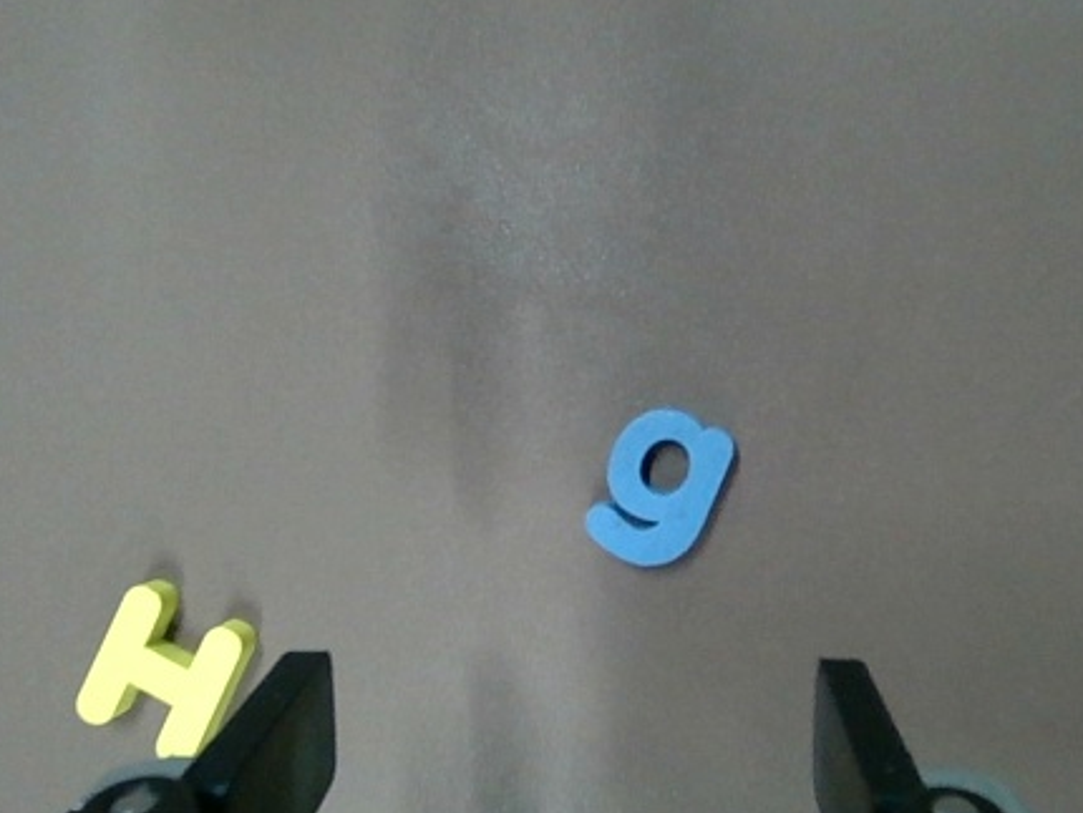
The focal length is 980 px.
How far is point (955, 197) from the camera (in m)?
0.21
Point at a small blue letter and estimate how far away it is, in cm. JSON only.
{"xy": [653, 527], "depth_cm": 20.4}
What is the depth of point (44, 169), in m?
0.23
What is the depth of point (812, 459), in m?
0.21
